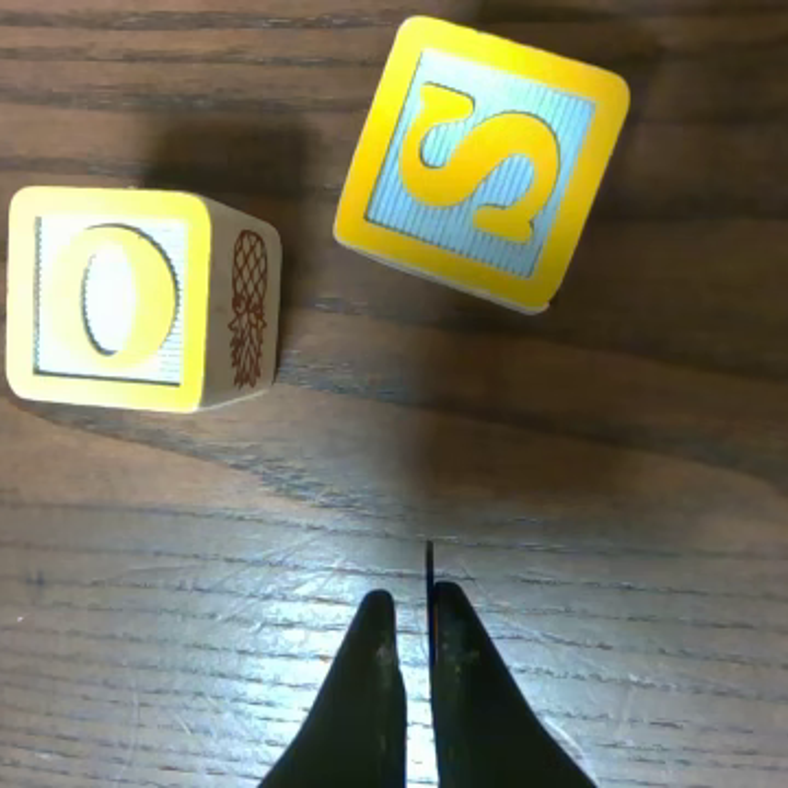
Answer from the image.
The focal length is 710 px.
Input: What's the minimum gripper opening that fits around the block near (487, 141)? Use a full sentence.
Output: The real-world width of the block near (487, 141) is close to 3.0 centimeters.
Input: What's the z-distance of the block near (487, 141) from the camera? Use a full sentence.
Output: The block near (487, 141) is at a depth of 8.6 centimeters.
